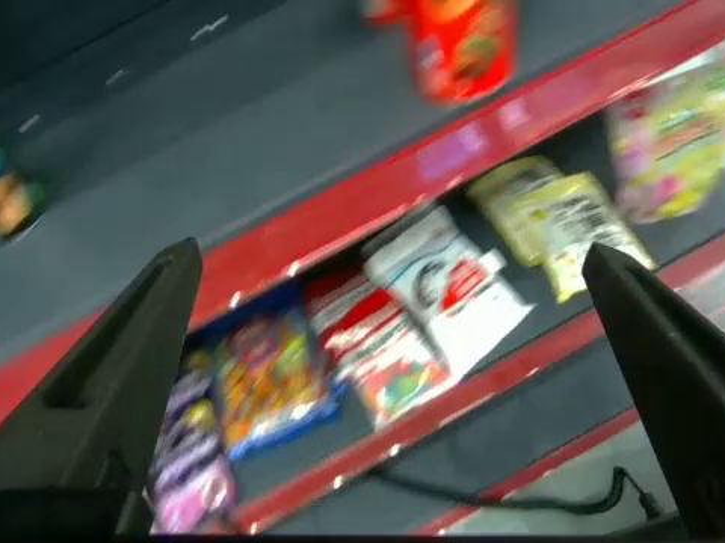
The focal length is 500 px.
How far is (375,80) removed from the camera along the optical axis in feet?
1.299

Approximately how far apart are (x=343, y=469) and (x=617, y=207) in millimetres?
551

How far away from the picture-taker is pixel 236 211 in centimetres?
35.0

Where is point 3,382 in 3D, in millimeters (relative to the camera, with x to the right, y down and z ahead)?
(-244, 75, 333)

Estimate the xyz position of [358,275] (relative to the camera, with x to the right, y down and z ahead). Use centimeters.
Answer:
(-0.7, 0.7, 79.1)

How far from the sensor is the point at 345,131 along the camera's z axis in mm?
366

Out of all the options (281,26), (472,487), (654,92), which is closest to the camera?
(281,26)

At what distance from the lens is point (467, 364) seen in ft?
2.227

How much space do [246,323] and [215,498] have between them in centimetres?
25.2

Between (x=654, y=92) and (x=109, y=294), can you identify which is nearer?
(x=109, y=294)

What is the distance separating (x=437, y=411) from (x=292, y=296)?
289mm

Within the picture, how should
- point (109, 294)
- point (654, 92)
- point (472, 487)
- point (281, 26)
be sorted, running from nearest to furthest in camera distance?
point (109, 294), point (281, 26), point (654, 92), point (472, 487)

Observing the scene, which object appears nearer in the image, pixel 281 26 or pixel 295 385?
pixel 281 26

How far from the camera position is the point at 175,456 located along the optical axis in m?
0.713

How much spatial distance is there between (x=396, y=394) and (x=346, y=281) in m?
0.205

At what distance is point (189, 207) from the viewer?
37.0cm

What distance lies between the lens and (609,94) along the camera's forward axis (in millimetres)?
361

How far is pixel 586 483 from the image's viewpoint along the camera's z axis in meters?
0.975

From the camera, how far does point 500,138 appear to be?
35.0 cm

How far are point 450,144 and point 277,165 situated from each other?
126 millimetres

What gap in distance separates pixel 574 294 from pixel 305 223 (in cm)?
49.5

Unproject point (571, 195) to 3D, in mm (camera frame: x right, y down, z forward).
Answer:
(320, -116, 769)

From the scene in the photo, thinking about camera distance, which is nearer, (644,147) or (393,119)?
(393,119)
